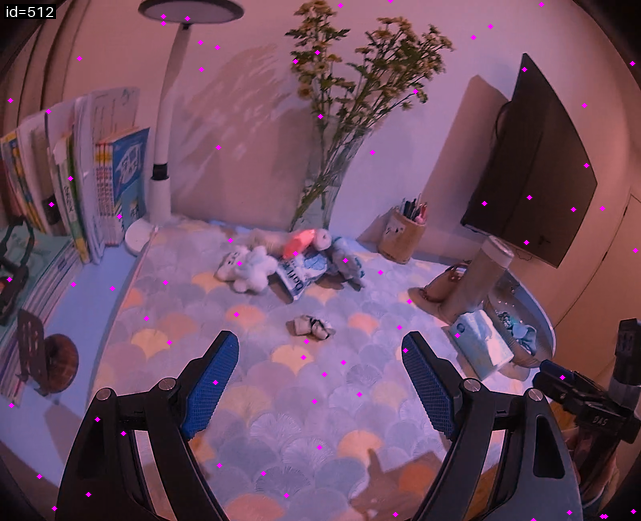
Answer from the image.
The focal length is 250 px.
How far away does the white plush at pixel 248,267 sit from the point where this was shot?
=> around 0.363 m
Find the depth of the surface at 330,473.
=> around 0.193 m
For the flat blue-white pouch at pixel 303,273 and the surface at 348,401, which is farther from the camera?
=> the flat blue-white pouch at pixel 303,273
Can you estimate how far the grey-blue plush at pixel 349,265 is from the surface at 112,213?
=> around 0.441 m
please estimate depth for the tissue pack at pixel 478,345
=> around 0.359 m
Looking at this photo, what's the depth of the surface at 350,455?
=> around 0.216 m
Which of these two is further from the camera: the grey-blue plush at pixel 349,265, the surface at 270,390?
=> the grey-blue plush at pixel 349,265
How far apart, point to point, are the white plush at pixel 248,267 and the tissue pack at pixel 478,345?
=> around 0.416 m
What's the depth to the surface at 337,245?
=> around 0.422 m
